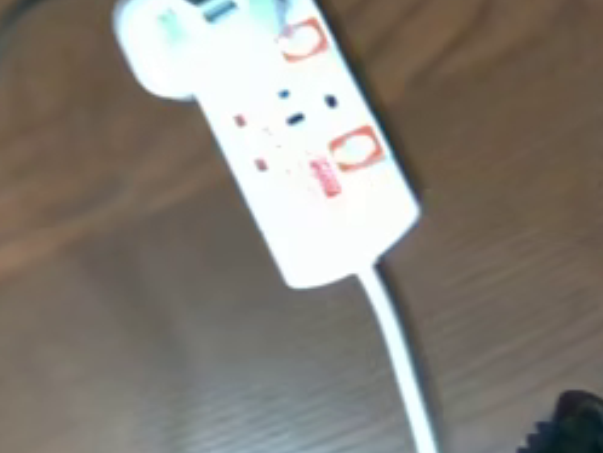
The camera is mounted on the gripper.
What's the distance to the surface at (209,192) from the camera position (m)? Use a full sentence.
From the viewpoint of this photo, the surface at (209,192) is 0.389 metres away.

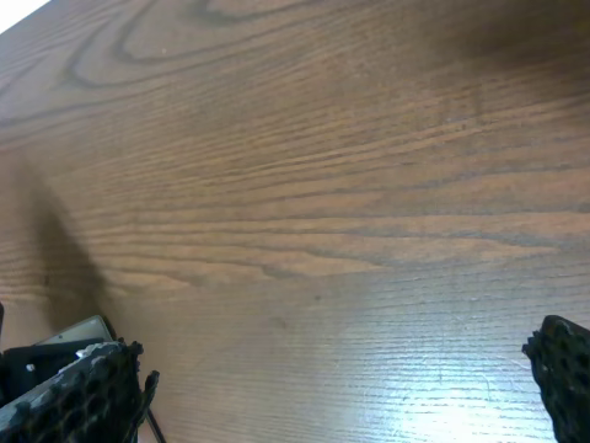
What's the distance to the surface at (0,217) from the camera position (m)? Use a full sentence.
From the viewpoint of this photo, the surface at (0,217) is 0.534 metres away.

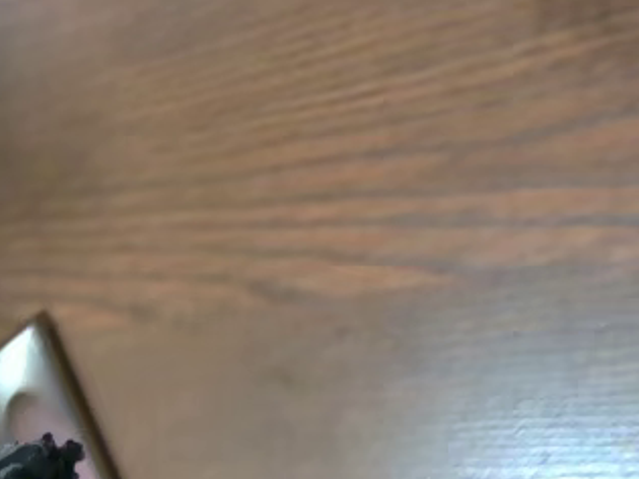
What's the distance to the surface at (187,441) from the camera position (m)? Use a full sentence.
From the viewpoint of this photo, the surface at (187,441) is 0.347 metres away.

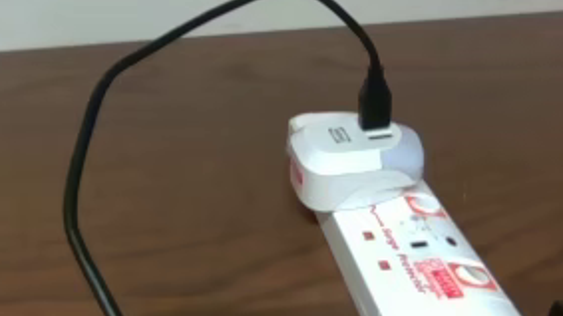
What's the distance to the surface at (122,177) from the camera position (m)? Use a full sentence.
From the viewpoint of this photo, the surface at (122,177) is 0.421 metres away.

